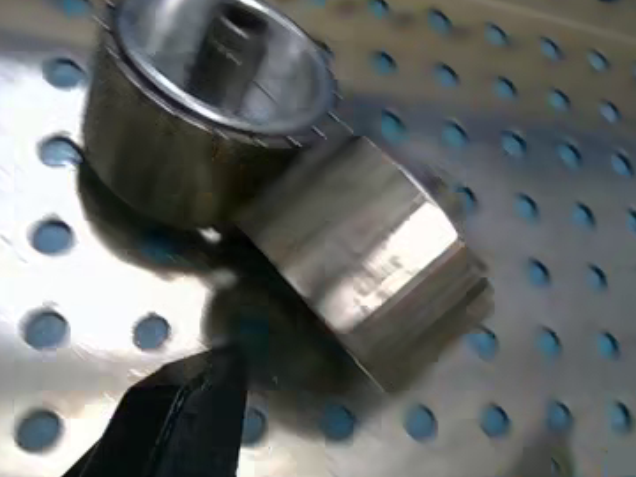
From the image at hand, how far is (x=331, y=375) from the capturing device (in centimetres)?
11.7

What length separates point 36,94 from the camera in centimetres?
12.1

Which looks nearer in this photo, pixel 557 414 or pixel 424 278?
pixel 424 278

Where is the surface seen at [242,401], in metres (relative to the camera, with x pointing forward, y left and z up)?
(0.092, 0.010, -0.022)

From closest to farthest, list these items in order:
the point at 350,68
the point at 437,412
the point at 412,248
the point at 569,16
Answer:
the point at 412,248
the point at 437,412
the point at 350,68
the point at 569,16

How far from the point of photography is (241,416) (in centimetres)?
9.1

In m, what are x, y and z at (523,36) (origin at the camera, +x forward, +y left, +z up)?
(0.163, -0.048, 0.047)

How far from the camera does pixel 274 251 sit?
0.309 feet

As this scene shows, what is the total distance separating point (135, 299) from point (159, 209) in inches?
0.60

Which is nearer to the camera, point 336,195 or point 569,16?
point 336,195

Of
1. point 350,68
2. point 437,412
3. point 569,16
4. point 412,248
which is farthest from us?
point 569,16

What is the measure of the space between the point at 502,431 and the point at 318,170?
61 mm

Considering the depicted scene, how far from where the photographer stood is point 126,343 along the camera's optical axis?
0.359 ft

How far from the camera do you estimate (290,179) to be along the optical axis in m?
0.10

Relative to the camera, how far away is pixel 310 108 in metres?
0.10

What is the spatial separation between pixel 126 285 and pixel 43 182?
0.83 inches

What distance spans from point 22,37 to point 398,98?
70mm

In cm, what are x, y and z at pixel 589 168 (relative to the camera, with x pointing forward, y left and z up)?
(15.5, -6.1, 1.6)

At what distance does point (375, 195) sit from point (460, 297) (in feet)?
0.06

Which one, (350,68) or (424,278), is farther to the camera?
(350,68)

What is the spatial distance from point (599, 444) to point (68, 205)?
105 millimetres

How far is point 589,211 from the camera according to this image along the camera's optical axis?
0.493 feet

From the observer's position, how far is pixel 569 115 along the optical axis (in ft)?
0.52
